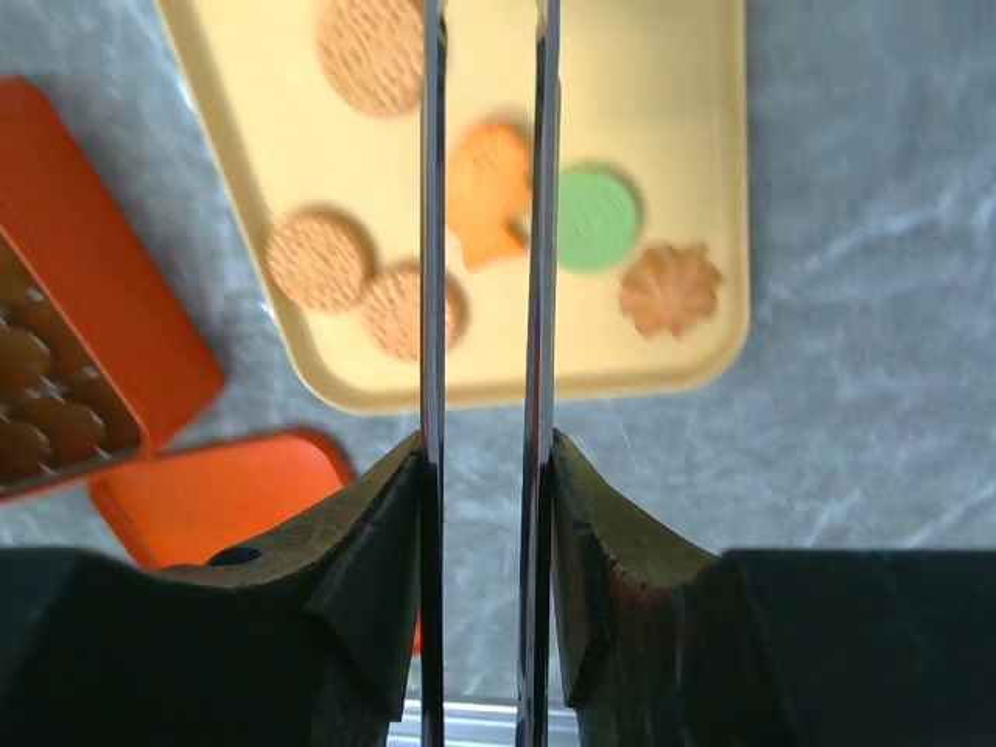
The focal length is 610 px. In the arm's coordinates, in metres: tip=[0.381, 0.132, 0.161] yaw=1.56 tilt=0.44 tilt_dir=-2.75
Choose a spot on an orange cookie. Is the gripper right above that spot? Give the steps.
Orange cookie: at (316, 249)
Going straight down, the gripper lands at: (557, 271)
Error right in the picture ≈ -0.111 m
Error up in the picture ≈ 0.006 m
Picture right, in the arm's axes = (cos(yaw), sin(yaw)) = (cos(1.56), sin(1.56)) = (0.011, 1.000)
Picture up, in the arm's axes = (-sin(yaw), cos(yaw)) = (-1.000, 0.011)
Move = error right * picture right + error up * picture up = -0.111 * (0.011, 1.000) + 0.006 * (-1.000, 0.011) = (-0.007, -0.111) m
Goal = tip + move = (0.381, 0.132) + (-0.007, -0.111) = (0.374, 0.021) m
Length of the move = sqrt((-0.007)^2 + (-0.111)^2) = 0.111 m
Lined up (within 0.02 m)? 0.111 >= 0.02, so no
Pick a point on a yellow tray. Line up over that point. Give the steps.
Yellow tray: at (651, 69)
Going straight down, the gripper lands at: (557, 271)
Error right in the picture ≈ 0.033 m
Error up in the picture ≈ 0.081 m
Picture right, in the arm's axes = (cos(yaw), sin(yaw)) = (cos(1.56), sin(1.56)) = (0.011, 1.000)
Picture up, in the arm's axes = (-sin(yaw), cos(yaw)) = (-1.000, 0.011)
Move = error right * picture right + error up * picture up = 0.033 * (0.011, 1.000) + 0.081 * (-1.000, 0.011) = (-0.081, 0.034) m
Goal = tip + move = (0.381, 0.132) + (-0.081, 0.034) = (0.300, 0.166) m
Length of the move = sqrt((-0.081)^2 + 0.034^2) = 0.088 m
Lined up to begin with (within 0.02 m)? 0.088 >= 0.02, so no
